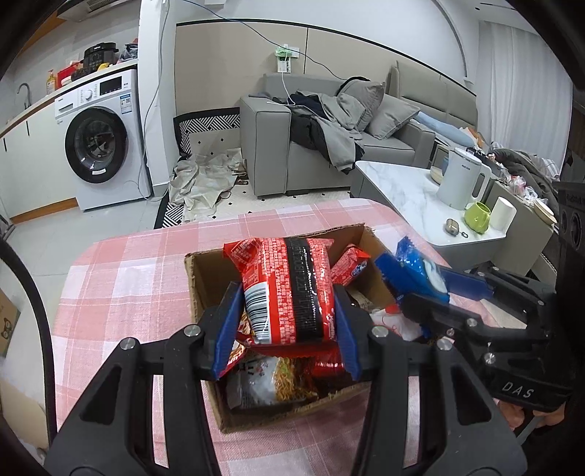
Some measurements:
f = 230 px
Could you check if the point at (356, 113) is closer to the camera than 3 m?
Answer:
Yes
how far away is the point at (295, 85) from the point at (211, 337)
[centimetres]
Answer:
approx 213.6 cm
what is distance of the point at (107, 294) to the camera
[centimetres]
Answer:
I'd estimate 27.8 cm.
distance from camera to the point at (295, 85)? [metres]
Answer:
The depth is 1.734 m.
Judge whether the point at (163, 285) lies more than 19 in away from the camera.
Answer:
No
